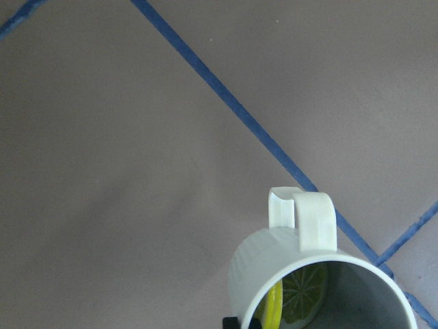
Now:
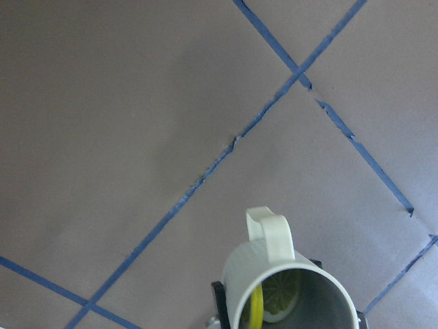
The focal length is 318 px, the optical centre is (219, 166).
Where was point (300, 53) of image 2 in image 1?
[372, 231]
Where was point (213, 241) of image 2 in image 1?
out of view
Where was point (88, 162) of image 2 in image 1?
out of view
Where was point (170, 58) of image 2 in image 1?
[221, 237]
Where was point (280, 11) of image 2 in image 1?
[351, 189]
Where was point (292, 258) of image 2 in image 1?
moved
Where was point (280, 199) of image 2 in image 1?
out of view
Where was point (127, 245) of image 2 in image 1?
out of view
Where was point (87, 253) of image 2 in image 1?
out of view
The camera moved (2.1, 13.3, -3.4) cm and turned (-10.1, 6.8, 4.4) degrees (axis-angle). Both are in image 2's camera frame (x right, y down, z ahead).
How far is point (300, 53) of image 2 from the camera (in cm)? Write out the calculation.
Same point in image 1: (372, 231)
Lens distortion: small
Without the rotation = (372, 231) rotated by (10.1, -6.8, -4.4) degrees = (328, 163)
Disparity in y = 163 − 53 = 110 px
Pixels from centre = 163 − 166 = -3 px
Depth = (focal length × move down − pixels from centre × move ahead) / disparity = (318 × 13.3 − (-3) × (-3.4)) / 110 = (4229.4 − 10.2) / 110 = 4219.2 / 110 = 38.4 cm
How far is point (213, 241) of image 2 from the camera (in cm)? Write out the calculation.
Same point in image 1: out of view, so can't triangulate
Depth by eye ≈ 43.3 cm
